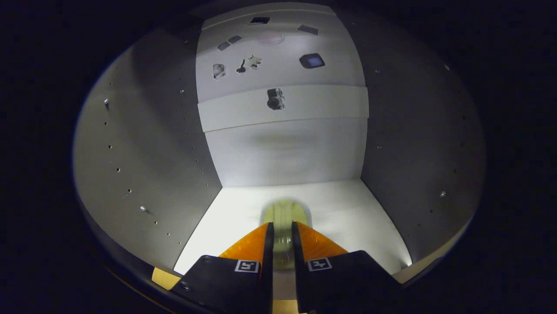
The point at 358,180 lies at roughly 30.0 cm from the camera.
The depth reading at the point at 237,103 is 24.2 cm.
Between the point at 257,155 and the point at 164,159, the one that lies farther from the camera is the point at 257,155.
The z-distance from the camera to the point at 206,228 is 20.6 cm.
